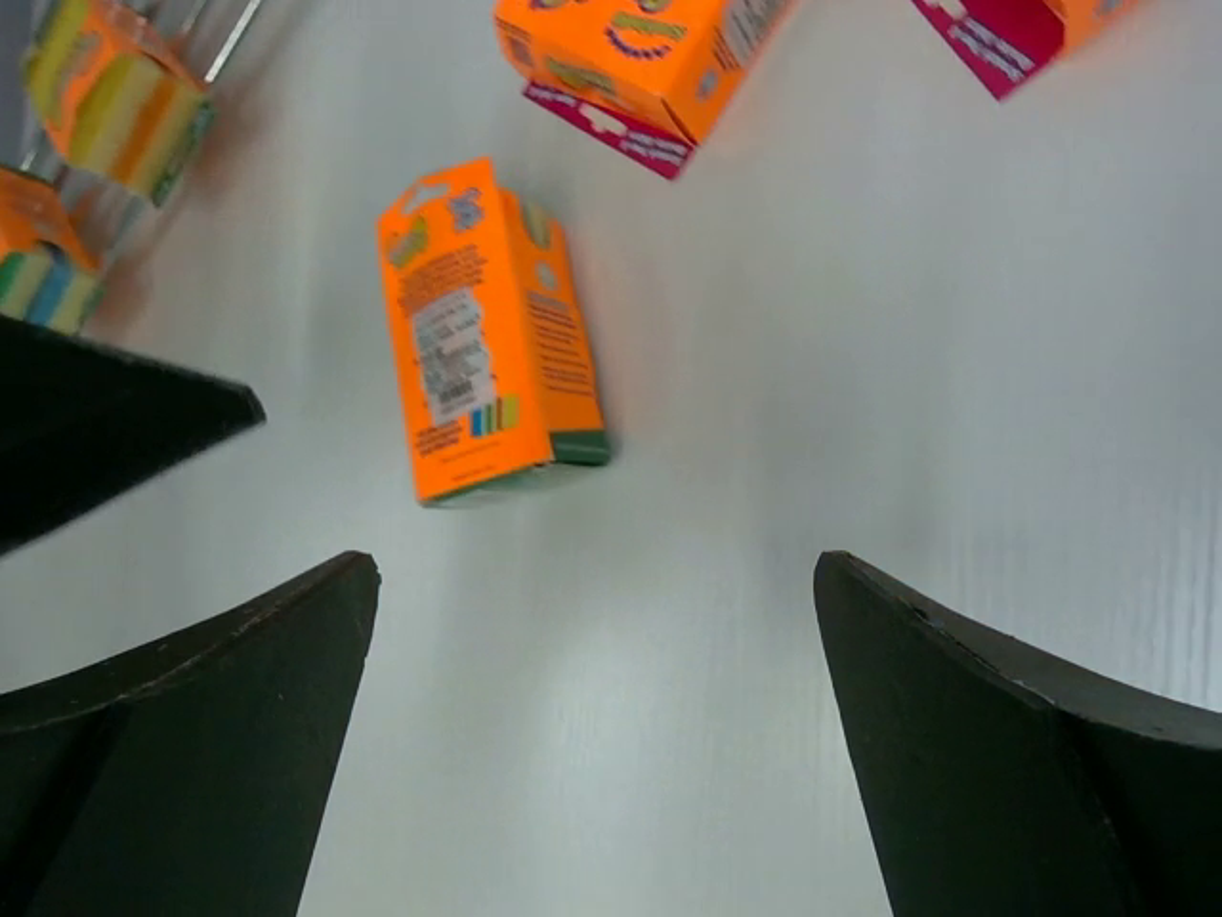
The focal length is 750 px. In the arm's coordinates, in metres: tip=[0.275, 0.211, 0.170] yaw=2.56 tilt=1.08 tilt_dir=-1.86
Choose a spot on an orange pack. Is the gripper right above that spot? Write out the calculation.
Orange pack: at (493, 362)
Where the gripper would land: (792, 567)
Error right in the picture ≈ -0.101 m
Error up in the picture ≈ 0.079 m
Picture right, in the arm's axes = (cos(yaw), sin(yaw)) = (cos(2.56), sin(2.56)) = (-0.836, 0.549)
Picture up, in the arm's axes = (-sin(yaw), cos(yaw)) = (-0.549, -0.836)
Move = error right * picture right + error up * picture up = -0.101 * (-0.836, 0.549) + 0.079 * (-0.549, -0.836) = (0.041, -0.121) m
Target = tip + move = (0.275, 0.211) + (0.041, -0.121) = (0.316, 0.090) m
Distance to move = sqrt(0.041^2 + (-0.121)^2) = 0.128 m
Lined up (within 0.02 m)? 0.128 >= 0.02, so no
